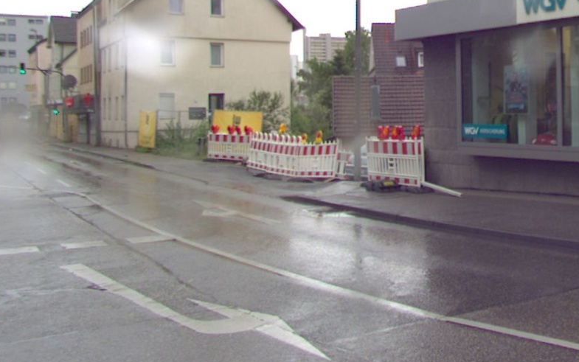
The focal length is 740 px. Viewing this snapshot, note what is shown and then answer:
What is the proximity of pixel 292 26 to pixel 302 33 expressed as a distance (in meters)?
0.69

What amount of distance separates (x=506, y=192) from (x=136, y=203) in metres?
31.6

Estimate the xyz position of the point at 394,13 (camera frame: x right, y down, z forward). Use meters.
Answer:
(2.22, -3.46, 15.41)

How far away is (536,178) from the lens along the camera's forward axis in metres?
12.9

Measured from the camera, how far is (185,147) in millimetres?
36777

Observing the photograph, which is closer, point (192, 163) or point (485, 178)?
point (485, 178)

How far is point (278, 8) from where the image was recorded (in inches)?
1760

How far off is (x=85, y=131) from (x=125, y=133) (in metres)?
16.1

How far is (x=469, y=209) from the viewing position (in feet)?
39.8

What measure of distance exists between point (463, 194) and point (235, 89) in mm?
31403

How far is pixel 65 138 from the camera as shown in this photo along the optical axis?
65.2 meters

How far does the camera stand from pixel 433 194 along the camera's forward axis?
14683 millimetres

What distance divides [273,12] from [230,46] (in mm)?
3375

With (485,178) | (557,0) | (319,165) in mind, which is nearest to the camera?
(557,0)

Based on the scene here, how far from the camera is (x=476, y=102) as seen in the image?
46.7 ft

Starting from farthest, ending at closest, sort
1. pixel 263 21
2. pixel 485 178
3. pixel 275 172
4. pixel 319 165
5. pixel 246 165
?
1. pixel 263 21
2. pixel 246 165
3. pixel 275 172
4. pixel 319 165
5. pixel 485 178

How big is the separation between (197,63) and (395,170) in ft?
97.1

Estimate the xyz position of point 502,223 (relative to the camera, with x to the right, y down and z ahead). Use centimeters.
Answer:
(312, 62, 1058)

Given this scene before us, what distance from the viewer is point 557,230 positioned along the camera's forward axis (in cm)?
959

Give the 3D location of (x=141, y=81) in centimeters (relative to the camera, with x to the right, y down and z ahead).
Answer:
(-791, -539, 4245)

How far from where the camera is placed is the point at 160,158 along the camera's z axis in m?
35.5

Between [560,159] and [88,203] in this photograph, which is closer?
[560,159]

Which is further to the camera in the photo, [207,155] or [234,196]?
[207,155]
